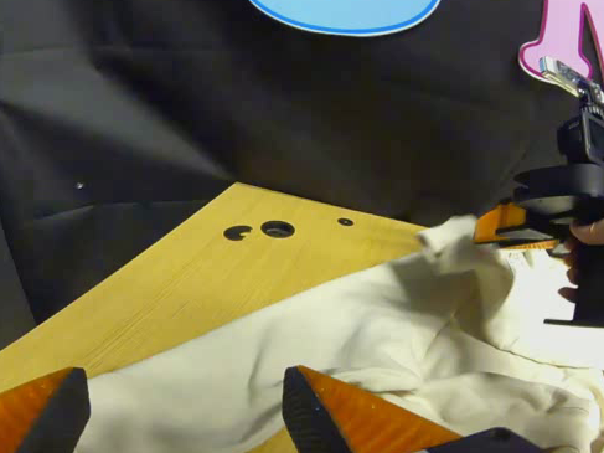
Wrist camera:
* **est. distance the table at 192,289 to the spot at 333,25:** 44 centimeters
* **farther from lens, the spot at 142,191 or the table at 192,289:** The spot at 142,191
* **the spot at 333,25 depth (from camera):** 49 centimeters
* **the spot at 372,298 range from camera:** 50 centimeters
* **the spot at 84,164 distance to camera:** 66 centimeters
